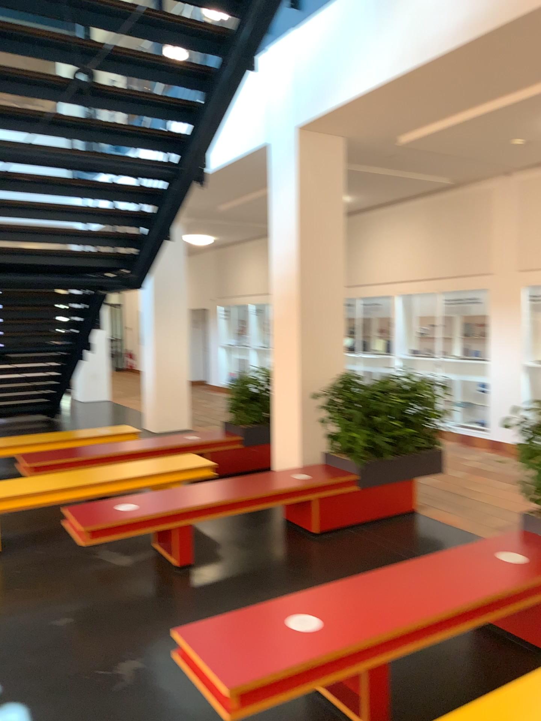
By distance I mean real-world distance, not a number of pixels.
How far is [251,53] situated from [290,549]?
146 inches

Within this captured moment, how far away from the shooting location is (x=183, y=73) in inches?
180

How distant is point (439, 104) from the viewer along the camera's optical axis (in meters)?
4.62

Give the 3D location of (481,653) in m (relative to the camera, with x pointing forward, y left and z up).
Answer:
(3.08, -1.09, -1.55)

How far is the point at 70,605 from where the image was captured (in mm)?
3648

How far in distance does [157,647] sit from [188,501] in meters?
1.28

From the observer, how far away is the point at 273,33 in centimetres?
435

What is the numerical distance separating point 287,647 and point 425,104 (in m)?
4.00

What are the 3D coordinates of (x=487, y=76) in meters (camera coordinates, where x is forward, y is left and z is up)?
(4.32, -1.57, 1.99)

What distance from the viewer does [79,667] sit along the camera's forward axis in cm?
301

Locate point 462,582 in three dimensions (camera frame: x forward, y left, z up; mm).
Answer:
(2875, -923, -1104)

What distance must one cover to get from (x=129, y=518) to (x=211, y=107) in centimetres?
317

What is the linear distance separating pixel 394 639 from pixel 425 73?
3803mm

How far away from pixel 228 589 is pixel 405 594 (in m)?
1.47

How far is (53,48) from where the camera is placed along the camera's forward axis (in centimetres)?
407

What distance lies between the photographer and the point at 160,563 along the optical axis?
4297mm

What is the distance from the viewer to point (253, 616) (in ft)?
8.50

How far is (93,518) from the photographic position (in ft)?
13.4
